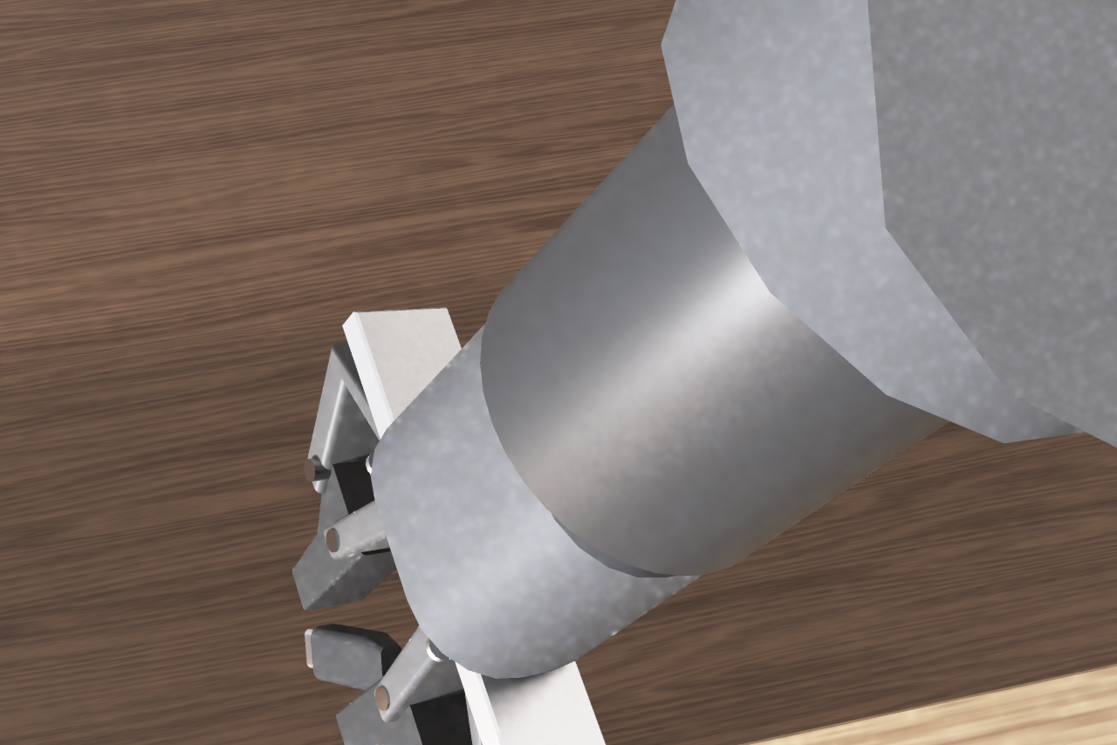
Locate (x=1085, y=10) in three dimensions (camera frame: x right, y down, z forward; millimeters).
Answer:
(37, -25, 109)

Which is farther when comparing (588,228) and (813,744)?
(813,744)

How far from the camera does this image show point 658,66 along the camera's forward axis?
2159 mm

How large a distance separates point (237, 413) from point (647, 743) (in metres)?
0.597

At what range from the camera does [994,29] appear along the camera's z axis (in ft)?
0.365

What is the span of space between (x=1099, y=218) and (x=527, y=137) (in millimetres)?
1953

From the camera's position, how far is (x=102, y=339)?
1.791m

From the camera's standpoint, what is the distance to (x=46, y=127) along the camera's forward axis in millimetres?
2059

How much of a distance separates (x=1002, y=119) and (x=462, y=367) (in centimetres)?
13.6

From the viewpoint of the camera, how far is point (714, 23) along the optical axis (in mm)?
168

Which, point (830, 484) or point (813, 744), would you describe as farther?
point (813, 744)

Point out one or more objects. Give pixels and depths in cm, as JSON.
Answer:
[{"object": "plug", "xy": [350, 654], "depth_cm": 30.7}]

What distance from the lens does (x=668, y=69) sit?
175 millimetres

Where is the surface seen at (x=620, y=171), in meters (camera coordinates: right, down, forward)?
(0.008, -0.026, 0.204)

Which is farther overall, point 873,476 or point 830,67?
point 873,476

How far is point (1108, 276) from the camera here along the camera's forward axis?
126 millimetres

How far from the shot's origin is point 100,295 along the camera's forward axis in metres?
1.842

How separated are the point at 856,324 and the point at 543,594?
0.088m
